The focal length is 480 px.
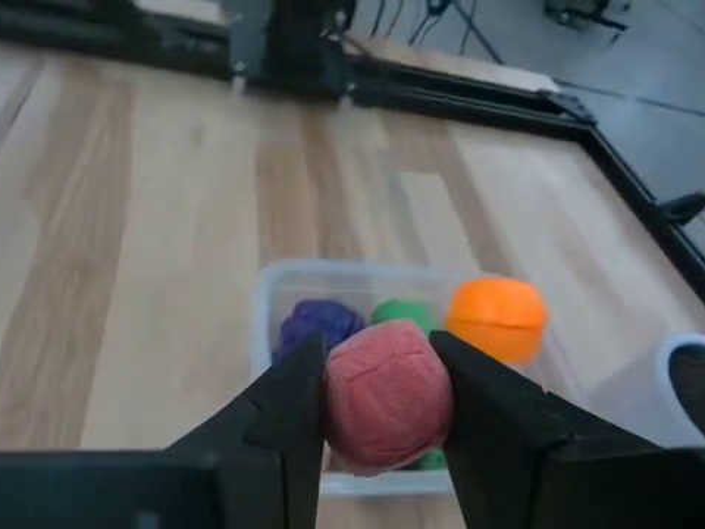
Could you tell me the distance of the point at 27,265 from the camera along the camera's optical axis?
268 mm

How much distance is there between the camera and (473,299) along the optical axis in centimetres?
26.2

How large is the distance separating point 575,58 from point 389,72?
387.0 centimetres

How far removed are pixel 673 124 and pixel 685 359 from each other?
3.899 meters

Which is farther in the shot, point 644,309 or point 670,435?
point 644,309

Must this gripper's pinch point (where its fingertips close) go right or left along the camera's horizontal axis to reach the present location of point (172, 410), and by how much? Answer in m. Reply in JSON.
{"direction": "left", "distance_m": 0.098}

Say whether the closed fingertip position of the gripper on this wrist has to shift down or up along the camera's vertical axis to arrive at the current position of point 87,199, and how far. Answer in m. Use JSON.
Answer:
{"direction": "up", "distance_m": 0.063}

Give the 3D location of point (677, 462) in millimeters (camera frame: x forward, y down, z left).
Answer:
(39, 16, -26)

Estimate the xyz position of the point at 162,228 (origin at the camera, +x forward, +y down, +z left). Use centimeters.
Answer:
(31.6, -2.4, 12.8)

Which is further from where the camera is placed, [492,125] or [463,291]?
[492,125]

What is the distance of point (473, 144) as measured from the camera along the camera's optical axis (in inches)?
20.49

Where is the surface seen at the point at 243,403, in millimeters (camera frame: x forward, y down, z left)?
(70, 21, 16)

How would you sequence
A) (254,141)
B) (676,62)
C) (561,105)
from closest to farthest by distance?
(254,141) < (561,105) < (676,62)

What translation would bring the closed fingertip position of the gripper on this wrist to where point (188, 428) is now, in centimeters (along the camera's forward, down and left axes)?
(12.6, 6.3, 8.8)

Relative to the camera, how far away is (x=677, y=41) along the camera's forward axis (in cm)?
479.5

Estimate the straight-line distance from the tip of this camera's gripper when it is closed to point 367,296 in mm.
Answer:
163

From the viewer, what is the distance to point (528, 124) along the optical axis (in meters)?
0.572

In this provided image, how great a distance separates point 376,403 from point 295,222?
28.4cm

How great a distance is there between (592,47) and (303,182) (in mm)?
4526

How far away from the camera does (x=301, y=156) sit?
1.366 ft

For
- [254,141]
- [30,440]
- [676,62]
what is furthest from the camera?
[676,62]

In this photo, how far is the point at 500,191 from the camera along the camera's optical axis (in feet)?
1.550

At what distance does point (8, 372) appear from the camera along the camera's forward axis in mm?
226

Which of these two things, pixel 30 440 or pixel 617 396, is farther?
pixel 617 396

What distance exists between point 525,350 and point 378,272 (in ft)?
0.290

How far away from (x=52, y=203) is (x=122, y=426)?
0.538ft

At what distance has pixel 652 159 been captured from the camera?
2.926 meters
